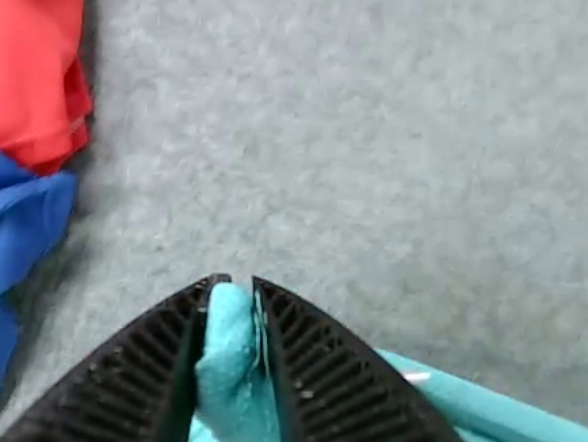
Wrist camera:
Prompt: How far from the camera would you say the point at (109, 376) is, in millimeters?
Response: 100

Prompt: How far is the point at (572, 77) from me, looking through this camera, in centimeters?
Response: 47.9

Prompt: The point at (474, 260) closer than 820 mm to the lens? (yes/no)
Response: Yes.

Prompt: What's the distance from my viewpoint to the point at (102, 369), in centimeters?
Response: 10.1

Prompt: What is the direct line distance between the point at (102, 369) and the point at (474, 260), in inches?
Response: 13.7

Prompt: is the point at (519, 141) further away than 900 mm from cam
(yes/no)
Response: No.

